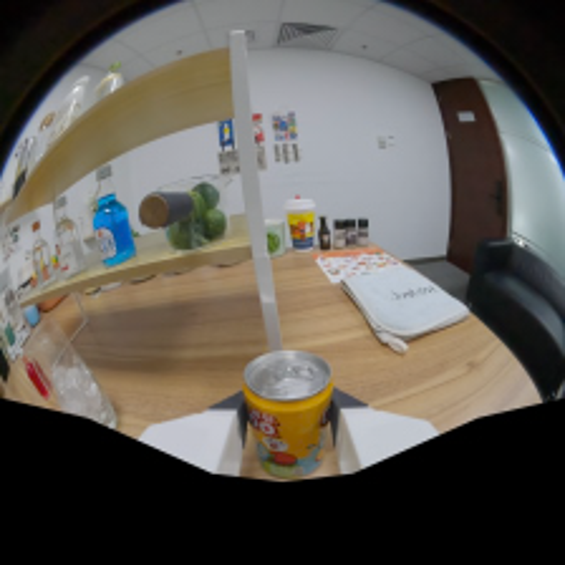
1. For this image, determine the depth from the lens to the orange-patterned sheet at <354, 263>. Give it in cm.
51.7 cm.
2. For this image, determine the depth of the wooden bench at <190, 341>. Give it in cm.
30.7 cm.
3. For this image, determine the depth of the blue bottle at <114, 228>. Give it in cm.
14.9 cm.
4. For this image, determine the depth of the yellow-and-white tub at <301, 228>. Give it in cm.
58.6 cm.
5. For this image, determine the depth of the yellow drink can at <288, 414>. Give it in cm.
8.9 cm.
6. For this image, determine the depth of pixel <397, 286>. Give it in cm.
36.0 cm.
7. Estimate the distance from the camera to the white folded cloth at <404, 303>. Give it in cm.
30.6 cm.
